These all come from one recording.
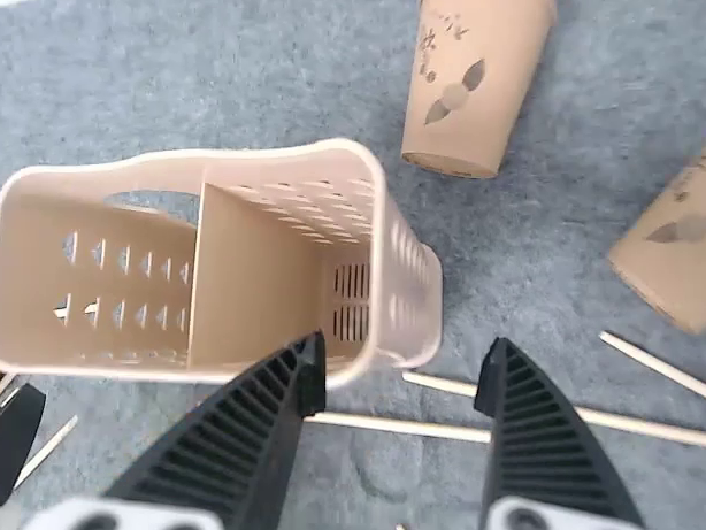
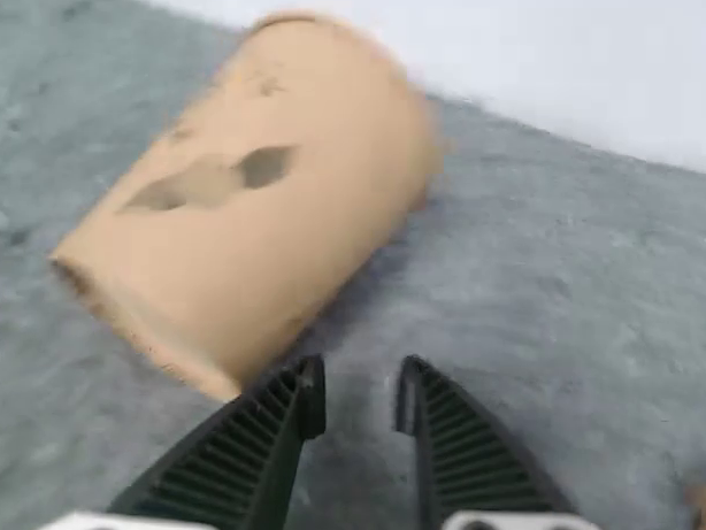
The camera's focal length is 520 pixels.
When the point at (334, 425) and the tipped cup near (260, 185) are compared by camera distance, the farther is the point at (334, 425).
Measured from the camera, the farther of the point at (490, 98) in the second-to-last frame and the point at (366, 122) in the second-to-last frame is the point at (366, 122) in the second-to-last frame.
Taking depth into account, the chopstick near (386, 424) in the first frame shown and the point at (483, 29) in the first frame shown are 22 centimeters apart.
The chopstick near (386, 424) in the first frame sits 31 centimeters from the camera.
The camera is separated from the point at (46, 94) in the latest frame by 21 centimeters.
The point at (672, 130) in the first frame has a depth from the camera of 28 centimeters.
